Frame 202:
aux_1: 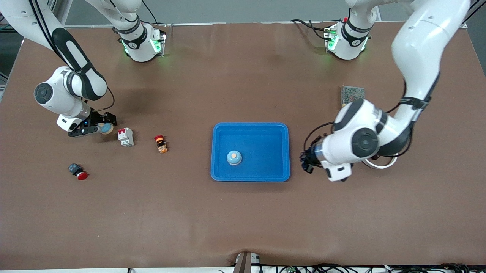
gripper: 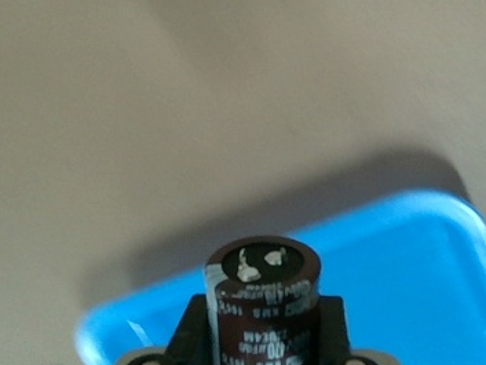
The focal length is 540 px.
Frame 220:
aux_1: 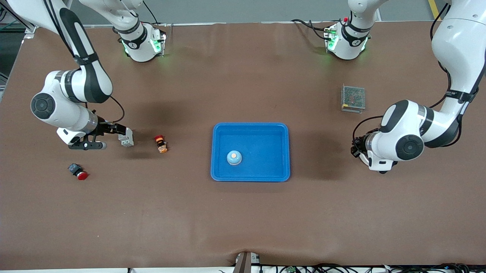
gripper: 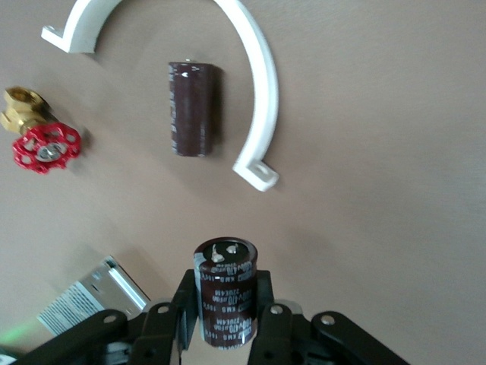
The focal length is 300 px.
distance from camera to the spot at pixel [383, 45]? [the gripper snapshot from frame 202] Approx. 270 millimetres.
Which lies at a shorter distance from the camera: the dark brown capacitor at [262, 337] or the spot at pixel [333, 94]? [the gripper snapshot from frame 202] The dark brown capacitor at [262, 337].
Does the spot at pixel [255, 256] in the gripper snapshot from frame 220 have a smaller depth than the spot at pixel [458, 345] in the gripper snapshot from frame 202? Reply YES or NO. YES.
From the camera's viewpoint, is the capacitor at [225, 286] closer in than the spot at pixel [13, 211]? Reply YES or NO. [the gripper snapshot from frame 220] YES.
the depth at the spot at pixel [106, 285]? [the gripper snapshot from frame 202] Approx. 374 millimetres.
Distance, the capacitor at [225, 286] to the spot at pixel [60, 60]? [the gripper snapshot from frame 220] Approx. 240 millimetres.
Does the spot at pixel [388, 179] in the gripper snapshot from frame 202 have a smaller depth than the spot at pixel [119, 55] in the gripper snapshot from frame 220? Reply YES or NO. NO.
